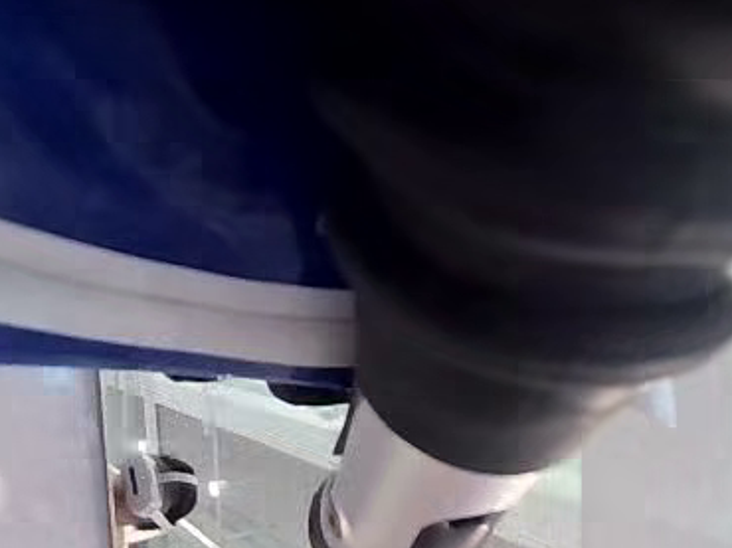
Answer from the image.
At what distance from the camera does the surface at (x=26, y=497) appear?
roughly 31.3 centimeters
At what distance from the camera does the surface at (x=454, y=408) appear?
roughly 6.7 centimeters
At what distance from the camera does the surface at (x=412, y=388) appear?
roughly 6.7 centimeters
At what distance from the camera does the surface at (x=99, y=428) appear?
roughly 34.4 centimeters
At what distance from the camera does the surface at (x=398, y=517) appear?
roughly 8.5 centimeters
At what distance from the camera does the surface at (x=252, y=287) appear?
roughly 6.7 centimeters
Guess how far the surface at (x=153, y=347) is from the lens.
roughly 6.4 centimeters
